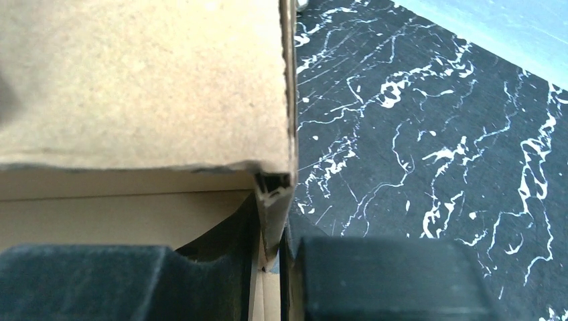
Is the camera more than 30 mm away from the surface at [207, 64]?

Yep

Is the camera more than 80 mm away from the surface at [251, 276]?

Yep

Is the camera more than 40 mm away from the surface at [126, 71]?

Yep

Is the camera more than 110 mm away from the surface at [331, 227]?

Yep

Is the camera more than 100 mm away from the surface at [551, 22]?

Yep

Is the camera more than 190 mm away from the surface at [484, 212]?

Yep

